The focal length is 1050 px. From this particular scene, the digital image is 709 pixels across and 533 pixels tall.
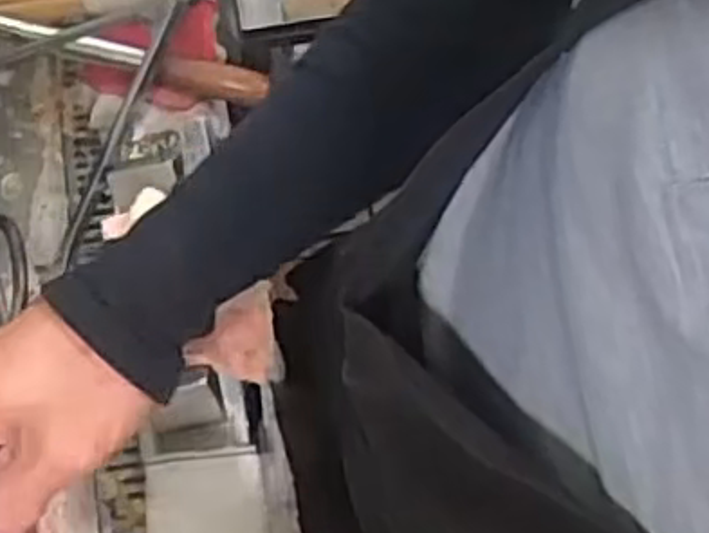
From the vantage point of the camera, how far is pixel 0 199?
862 mm

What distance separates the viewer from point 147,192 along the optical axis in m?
0.751

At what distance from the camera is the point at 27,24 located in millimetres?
815

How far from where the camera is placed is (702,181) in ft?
0.958

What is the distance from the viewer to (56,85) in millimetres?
882

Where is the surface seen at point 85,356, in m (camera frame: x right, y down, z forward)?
(-0.110, 0.036, 0.428)

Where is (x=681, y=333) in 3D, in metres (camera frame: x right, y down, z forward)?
(0.090, 0.017, 0.305)

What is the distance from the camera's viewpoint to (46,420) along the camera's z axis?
1.402ft

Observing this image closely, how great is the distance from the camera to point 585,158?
339 mm

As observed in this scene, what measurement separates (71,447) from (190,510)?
1.006 feet

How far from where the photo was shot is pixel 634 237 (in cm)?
31.6

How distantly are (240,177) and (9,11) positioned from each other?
44.2 cm

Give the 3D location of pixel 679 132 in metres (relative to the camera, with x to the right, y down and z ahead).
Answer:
(0.090, -0.038, 0.300)

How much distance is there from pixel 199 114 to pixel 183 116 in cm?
1.3

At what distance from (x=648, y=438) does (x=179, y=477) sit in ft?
1.521

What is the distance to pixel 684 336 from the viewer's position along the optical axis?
0.996 feet

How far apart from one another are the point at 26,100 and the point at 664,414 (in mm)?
696
